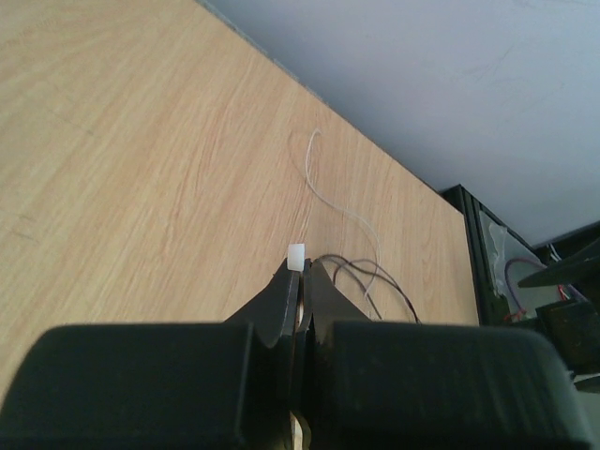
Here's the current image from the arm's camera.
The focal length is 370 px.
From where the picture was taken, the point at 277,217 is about thirty-eight centimetres away.
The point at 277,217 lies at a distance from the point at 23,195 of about twenty-one centimetres.
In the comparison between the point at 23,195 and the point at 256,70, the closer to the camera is the point at 23,195.
